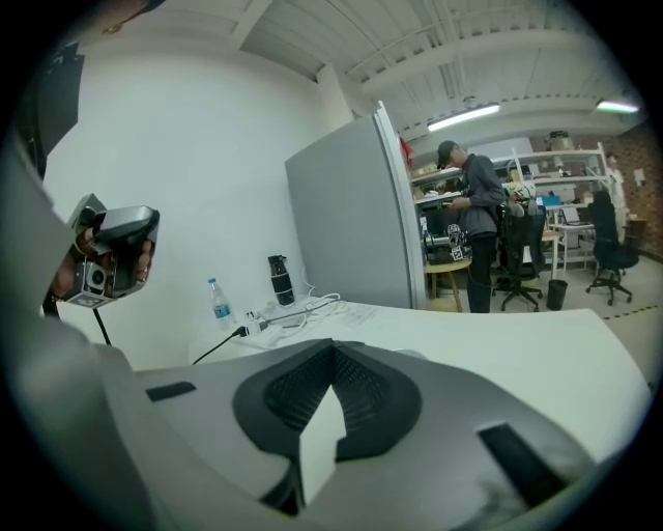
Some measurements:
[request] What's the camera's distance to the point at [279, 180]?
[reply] 829 millimeters
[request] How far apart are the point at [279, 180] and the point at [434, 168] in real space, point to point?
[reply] 2872 millimeters
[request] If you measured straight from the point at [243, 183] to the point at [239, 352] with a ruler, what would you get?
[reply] 753 millimeters
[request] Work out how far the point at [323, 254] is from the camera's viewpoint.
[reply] 735 millimeters
